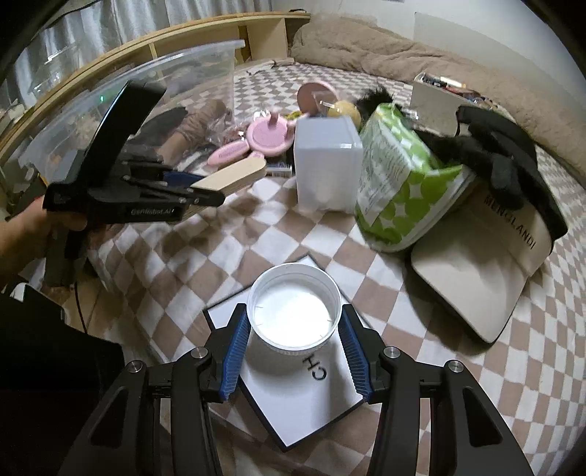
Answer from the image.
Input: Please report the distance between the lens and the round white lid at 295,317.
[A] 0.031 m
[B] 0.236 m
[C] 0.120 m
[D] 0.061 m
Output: C
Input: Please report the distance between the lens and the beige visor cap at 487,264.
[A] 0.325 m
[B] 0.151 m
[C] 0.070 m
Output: B
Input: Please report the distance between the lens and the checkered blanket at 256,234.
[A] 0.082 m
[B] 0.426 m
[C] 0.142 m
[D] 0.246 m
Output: D
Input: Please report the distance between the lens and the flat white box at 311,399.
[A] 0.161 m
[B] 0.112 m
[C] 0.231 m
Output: B
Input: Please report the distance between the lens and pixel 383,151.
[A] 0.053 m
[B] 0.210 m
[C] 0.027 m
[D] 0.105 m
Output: B
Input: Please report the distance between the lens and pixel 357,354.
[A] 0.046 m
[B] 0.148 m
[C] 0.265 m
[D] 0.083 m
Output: D
